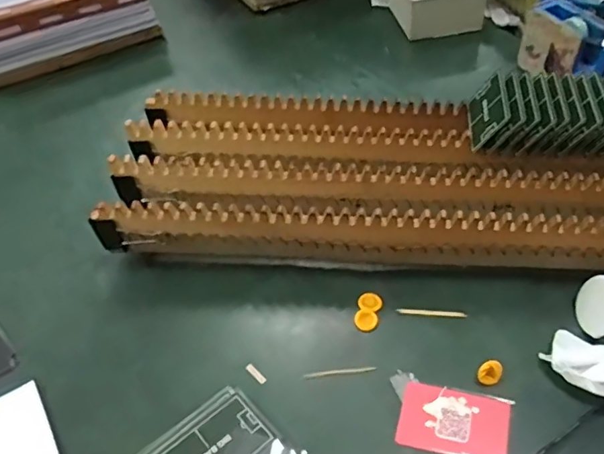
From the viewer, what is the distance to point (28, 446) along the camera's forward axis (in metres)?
0.420

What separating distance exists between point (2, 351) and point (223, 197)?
0.232 m

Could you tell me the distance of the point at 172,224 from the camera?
1.599 ft

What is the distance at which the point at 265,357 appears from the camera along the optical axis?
0.451 metres

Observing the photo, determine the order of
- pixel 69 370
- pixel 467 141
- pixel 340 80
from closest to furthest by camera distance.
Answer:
pixel 69 370 < pixel 467 141 < pixel 340 80

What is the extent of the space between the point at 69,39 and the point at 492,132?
1.880 ft

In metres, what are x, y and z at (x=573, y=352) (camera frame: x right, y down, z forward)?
(0.230, 0.106, 0.409)

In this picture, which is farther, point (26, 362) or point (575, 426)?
point (26, 362)

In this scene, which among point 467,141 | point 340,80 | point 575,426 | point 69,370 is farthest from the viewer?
point 340,80

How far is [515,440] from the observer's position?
0.385 m

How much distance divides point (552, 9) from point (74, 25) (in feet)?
2.021

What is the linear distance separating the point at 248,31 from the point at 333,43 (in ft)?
0.428

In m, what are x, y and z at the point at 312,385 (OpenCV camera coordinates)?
(0.009, 0.133, 0.433)

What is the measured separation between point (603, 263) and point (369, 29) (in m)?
0.516

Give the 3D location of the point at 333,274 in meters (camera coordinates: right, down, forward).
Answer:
(0.032, 0.046, 0.500)

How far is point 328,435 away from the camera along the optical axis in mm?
402

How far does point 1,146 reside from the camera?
67.4cm

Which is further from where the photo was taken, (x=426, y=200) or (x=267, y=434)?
(x=426, y=200)

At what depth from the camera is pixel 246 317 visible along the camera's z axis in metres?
0.476

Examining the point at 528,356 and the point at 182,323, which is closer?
the point at 528,356

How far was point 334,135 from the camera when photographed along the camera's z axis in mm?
536

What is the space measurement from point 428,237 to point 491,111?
149mm

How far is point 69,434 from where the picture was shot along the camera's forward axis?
421 millimetres
